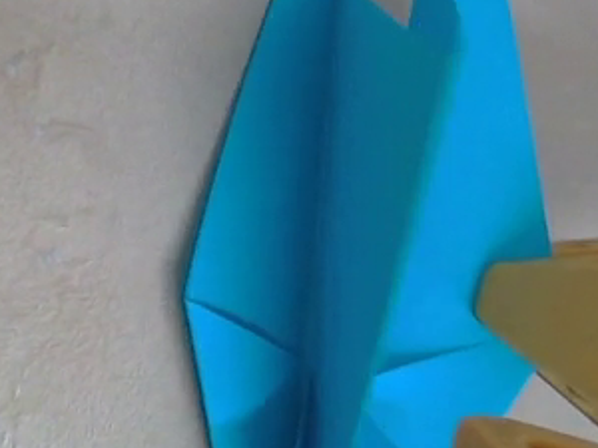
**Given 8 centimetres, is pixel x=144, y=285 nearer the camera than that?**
Nope.

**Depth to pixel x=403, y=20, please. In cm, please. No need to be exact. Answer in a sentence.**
The camera is separated from pixel x=403, y=20 by 22 centimetres.

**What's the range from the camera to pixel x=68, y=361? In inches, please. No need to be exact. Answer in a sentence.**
Looking through the camera, pixel x=68, y=361 is about 6 inches away.

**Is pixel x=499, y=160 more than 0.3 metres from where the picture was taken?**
Nope.

